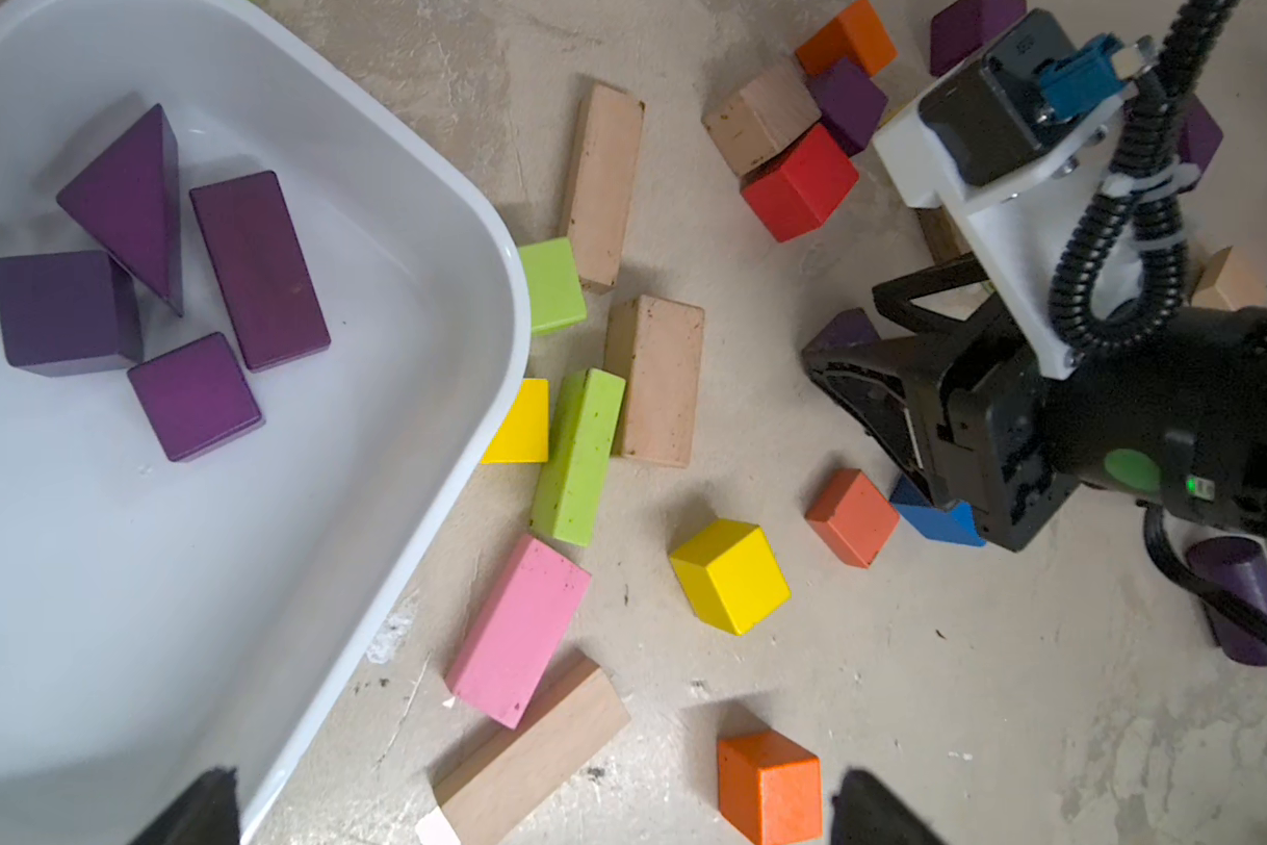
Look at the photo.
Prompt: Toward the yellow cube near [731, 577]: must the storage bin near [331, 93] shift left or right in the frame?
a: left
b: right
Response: b: right

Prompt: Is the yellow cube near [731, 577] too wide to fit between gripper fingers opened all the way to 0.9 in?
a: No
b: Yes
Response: b: Yes

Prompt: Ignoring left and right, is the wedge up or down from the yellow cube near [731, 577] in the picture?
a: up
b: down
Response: a: up

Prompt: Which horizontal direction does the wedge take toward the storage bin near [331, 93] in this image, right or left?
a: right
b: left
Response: a: right

